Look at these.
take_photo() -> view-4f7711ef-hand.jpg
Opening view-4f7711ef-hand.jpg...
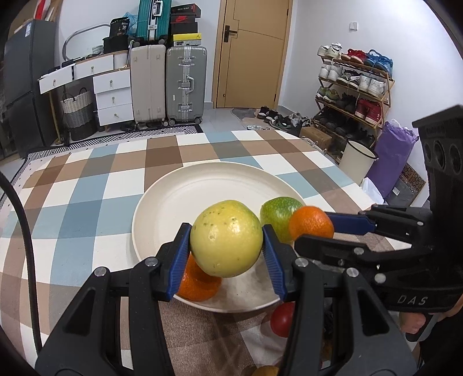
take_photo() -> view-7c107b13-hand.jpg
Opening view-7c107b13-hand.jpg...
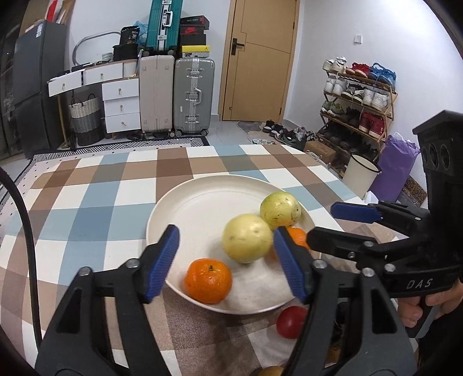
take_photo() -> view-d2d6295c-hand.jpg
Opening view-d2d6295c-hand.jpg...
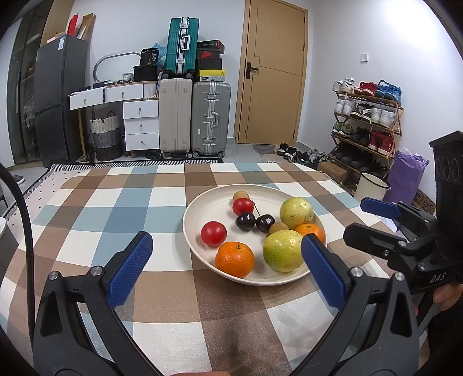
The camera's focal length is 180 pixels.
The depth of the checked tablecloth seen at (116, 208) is 11.1 inches.
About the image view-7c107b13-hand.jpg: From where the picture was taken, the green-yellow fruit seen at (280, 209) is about 8.7 inches away.
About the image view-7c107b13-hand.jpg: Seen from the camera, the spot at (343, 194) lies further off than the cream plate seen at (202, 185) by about 2.9 inches.
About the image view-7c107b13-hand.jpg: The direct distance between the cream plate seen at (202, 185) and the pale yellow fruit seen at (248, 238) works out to 5.1 inches.
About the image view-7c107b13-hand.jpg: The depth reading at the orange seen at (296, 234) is 7.5 inches.
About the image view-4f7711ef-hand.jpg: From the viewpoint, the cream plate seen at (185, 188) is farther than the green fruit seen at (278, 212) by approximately 3.0 inches.
